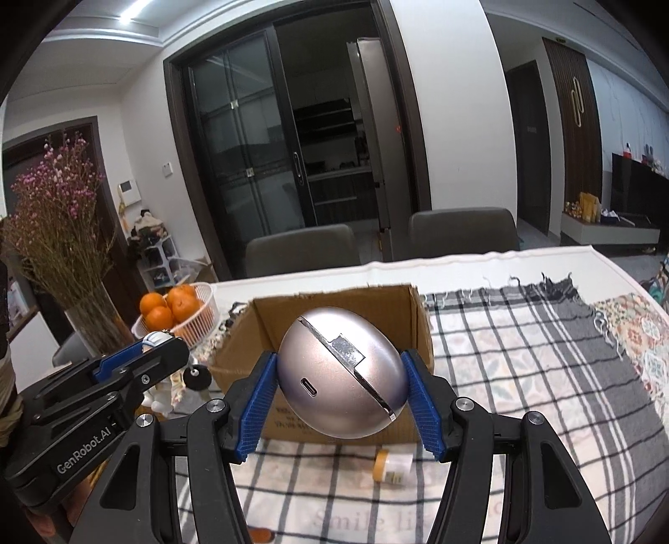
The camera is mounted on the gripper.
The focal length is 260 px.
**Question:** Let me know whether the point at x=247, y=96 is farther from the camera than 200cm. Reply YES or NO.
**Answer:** NO

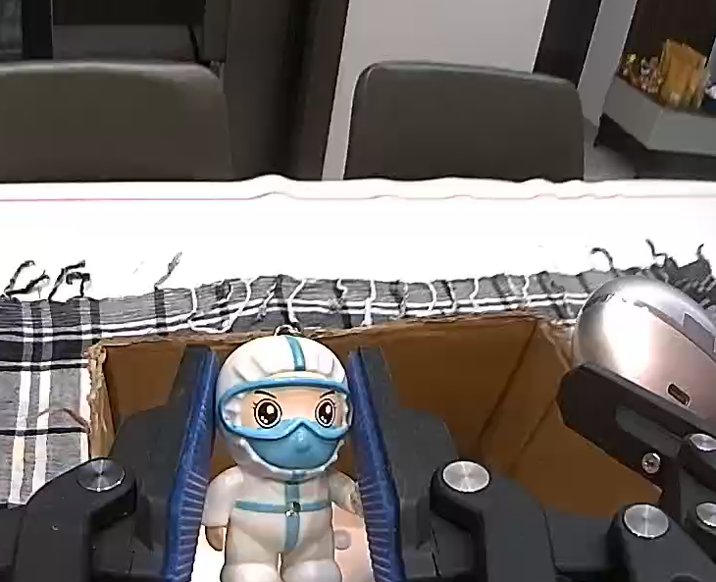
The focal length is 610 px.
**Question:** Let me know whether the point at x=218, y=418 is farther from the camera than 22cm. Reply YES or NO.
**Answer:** NO

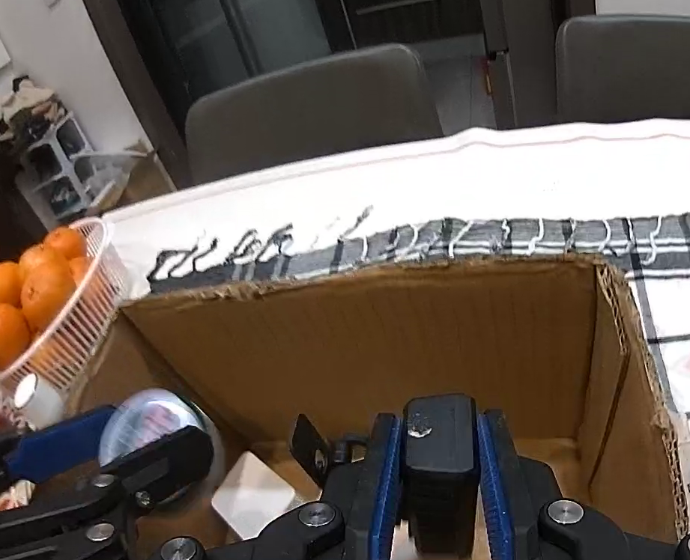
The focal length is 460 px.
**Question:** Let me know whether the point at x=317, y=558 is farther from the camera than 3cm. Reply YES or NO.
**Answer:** YES

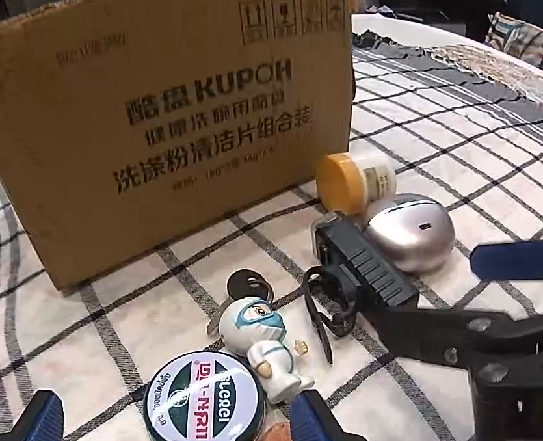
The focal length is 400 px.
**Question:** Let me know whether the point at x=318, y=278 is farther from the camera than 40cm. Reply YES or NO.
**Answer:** NO

